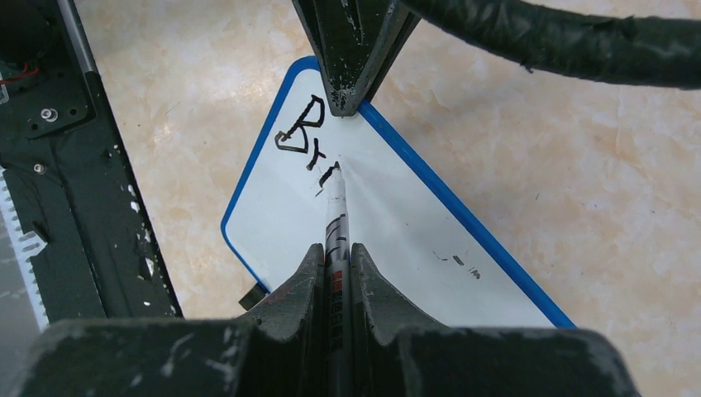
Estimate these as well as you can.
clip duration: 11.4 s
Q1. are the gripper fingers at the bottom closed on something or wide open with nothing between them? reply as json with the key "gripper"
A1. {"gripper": "closed on something"}

Q2. Which is the more distant of point 301,218 and point 193,83?
A2. point 193,83

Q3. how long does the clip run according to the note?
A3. the clip runs for 11.4 s.

Q4. Camera-to-point 314,318 range? Use inches.
A4. about 2.9 inches

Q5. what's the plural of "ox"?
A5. oxen

Q6. Which sits further from the lens, the marker at 335,214 or the board at 396,232?
A6. the board

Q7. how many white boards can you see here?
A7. just one

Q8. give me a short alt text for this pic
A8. a gripper holds a marker against a white board with blue edges and some black writing on it.

